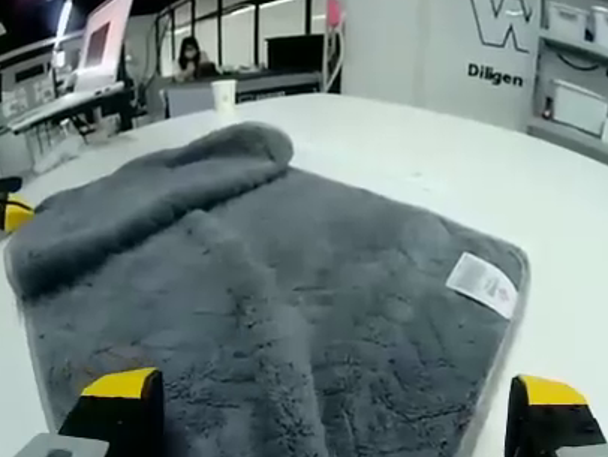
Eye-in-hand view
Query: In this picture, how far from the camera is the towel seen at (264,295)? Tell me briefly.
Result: It's 191 millimeters away.
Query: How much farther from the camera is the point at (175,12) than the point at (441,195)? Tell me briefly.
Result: Close to 4667 millimeters.
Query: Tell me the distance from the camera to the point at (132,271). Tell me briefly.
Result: I'd say 213 millimeters.
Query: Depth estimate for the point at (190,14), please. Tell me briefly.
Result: The depth is 4746 millimeters.
